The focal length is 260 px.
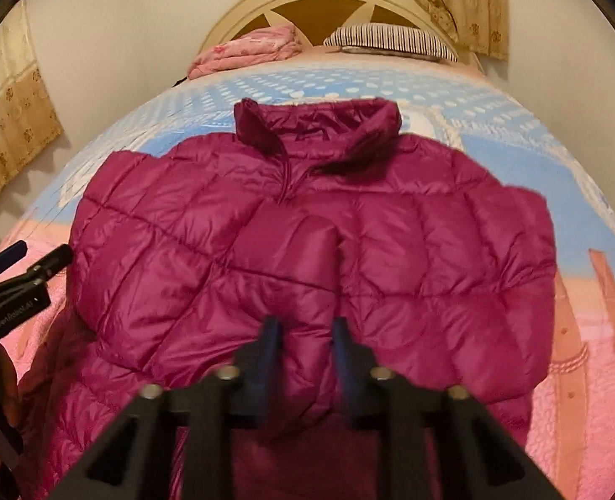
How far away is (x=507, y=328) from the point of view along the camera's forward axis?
113mm

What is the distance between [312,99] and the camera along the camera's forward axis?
0.440m

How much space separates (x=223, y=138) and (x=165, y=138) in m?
0.224

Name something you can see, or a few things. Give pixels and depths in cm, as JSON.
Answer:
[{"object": "magenta quilted puffer jacket", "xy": [312, 246], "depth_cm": 13.6}]

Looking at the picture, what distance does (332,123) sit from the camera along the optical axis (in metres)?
0.301

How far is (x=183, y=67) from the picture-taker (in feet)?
4.721

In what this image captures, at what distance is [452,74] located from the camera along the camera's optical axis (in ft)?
2.218

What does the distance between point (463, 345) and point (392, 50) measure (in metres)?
1.284

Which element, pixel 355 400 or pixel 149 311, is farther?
pixel 149 311

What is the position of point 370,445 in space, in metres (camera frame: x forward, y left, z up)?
(0.093, -0.030, -0.092)

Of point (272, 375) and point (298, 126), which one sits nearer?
point (272, 375)

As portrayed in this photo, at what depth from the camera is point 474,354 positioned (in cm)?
10.7

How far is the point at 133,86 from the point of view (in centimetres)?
138.9

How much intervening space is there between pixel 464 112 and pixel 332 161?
15.27 inches

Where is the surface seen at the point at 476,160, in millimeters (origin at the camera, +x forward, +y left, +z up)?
(272, -224, 120)

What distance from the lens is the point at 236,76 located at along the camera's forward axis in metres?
0.762

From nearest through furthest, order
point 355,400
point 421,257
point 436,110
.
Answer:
point 355,400 < point 421,257 < point 436,110

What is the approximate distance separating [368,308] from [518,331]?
0.100 meters
